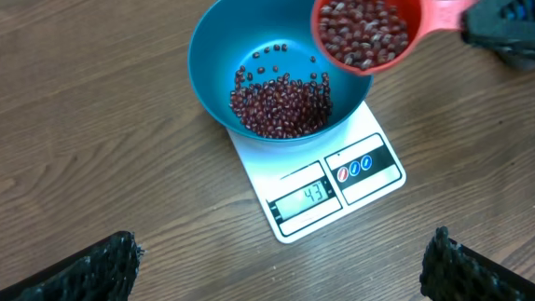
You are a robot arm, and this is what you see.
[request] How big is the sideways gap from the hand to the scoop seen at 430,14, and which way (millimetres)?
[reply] Close to 80 mm right.
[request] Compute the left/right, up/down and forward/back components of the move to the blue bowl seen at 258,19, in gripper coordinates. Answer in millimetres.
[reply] The hand-frame displacement from the fingertips to the blue bowl seen at 258,19 is 29 mm left, 48 mm up and 280 mm forward.
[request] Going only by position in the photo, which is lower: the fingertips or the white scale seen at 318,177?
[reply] The fingertips are lower in the photo.
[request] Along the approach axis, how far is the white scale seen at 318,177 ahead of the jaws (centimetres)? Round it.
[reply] Roughly 20 cm ahead of the tips.
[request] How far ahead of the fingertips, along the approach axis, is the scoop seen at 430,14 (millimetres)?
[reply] That'd be 108 mm.
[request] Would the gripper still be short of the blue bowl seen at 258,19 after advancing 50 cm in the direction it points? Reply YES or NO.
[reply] NO
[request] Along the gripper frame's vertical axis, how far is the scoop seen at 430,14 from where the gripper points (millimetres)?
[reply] The up/down offset of the scoop seen at 430,14 from the tool axis, in gripper coordinates, is 63 mm up.
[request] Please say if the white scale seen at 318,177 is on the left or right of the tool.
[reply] That's right.
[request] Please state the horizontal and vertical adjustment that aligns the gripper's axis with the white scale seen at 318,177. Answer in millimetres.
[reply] The gripper should go 35 mm right and 101 mm down.
